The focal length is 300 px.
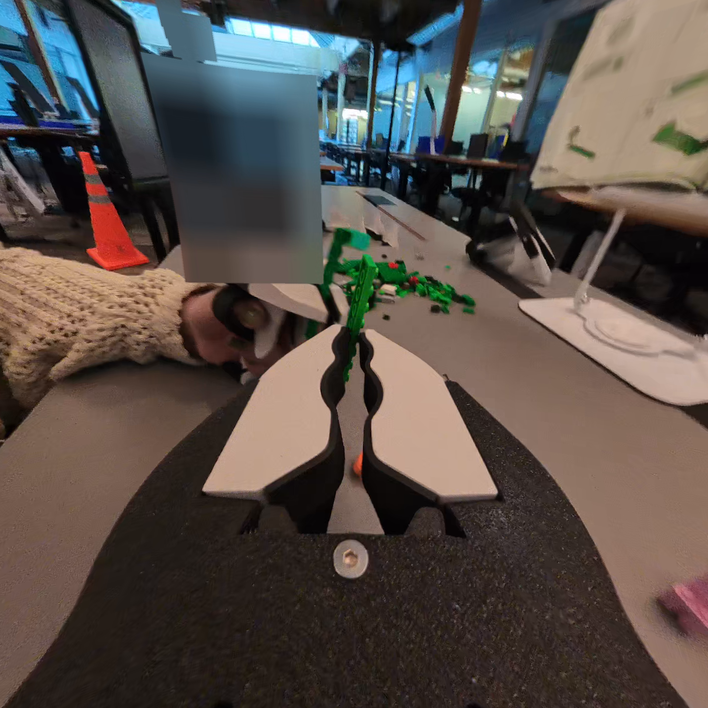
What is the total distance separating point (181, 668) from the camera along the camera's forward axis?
0.127 feet

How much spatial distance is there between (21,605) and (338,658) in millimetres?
197

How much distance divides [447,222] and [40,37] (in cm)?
661.7

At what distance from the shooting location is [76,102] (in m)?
4.53

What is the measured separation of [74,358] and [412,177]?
522.7 cm

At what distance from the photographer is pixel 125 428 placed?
8.71 inches

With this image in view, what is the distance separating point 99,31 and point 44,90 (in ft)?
21.51

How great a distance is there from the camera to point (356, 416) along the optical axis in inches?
9.82

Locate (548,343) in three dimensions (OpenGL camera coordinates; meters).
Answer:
(0.244, 0.014, -0.372)

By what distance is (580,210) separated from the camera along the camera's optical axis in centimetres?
175.5

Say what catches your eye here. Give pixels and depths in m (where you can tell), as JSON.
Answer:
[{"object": "grey table", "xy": [498, 383], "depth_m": 0.300}, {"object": "orange separator", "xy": [357, 467]}, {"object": "long green plate", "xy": [361, 295], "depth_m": 0.130}, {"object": "instruction booklet", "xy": [632, 96], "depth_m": 0.308}]

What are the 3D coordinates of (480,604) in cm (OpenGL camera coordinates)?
(1.9, -3.8, -4.5)

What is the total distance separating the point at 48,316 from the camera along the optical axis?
0.794ft

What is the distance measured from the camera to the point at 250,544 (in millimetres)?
51

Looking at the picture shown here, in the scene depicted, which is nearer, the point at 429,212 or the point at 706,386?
the point at 706,386

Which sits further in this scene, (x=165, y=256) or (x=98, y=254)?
(x=98, y=254)

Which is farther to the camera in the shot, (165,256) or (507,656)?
(165,256)

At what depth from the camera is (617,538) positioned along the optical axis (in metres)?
0.18
